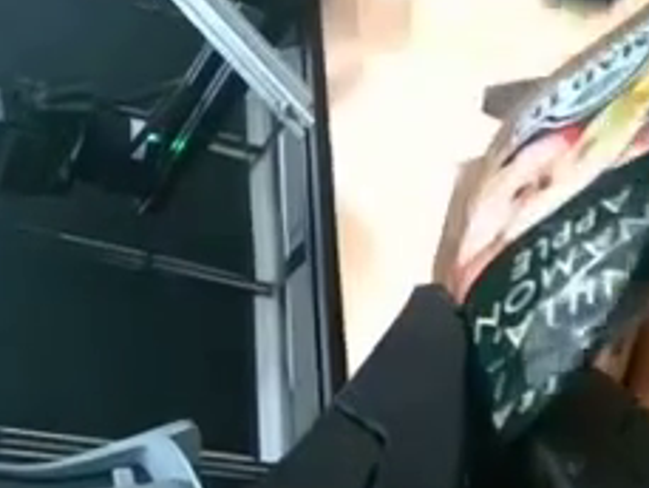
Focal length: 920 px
closer one? point <542, 415> / point <41, 395>
point <542, 415>
closer one? point <29, 66> / point <55, 131>
point <55, 131>
closer one? point <310, 185> / point <202, 270>
point <310, 185>
What's the depth of point <245, 415> in this frame? I need it in centimetres. Round it.
239
